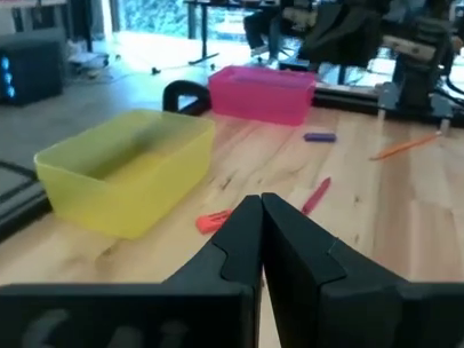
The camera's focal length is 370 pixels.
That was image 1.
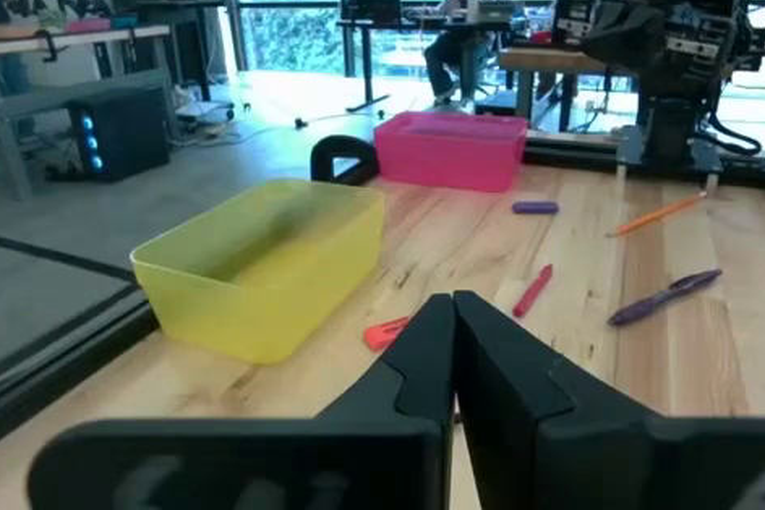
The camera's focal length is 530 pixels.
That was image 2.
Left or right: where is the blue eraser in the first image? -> right
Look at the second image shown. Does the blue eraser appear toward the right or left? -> right
